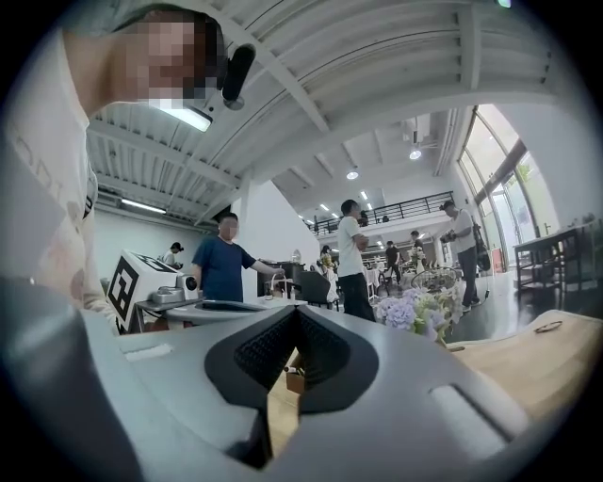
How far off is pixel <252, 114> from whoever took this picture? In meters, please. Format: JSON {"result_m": 1.33}
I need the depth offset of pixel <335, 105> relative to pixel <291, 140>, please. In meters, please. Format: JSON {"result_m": -0.48}
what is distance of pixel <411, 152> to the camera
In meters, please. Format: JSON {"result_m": 4.32}
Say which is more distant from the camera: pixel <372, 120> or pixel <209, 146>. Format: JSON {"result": "pixel <209, 146>"}
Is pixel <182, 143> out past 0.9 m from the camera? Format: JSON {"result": true}
